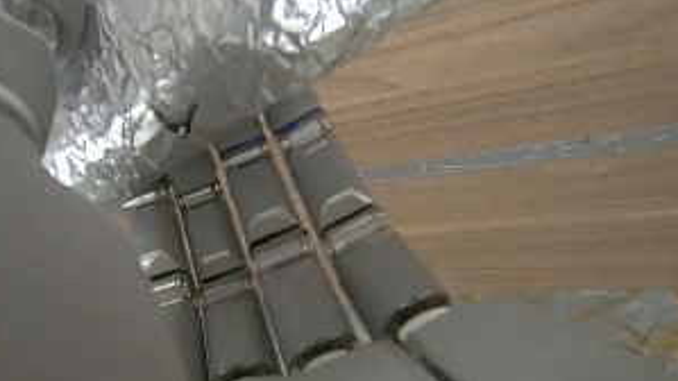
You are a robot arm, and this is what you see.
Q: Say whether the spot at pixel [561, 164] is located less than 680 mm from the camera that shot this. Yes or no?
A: Yes
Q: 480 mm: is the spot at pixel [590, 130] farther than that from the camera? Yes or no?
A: No
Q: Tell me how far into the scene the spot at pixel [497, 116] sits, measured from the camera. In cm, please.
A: It's about 31.4 cm away.
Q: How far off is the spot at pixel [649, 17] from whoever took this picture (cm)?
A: Around 26.5 cm.
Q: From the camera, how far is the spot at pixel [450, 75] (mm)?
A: About 282 mm.
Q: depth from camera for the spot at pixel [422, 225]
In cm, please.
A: Around 43.1 cm.
